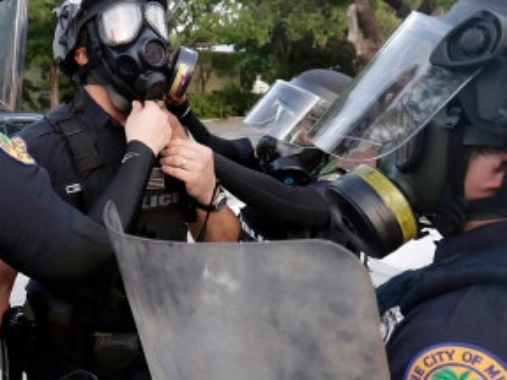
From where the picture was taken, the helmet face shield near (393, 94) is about 0.840 meters away.
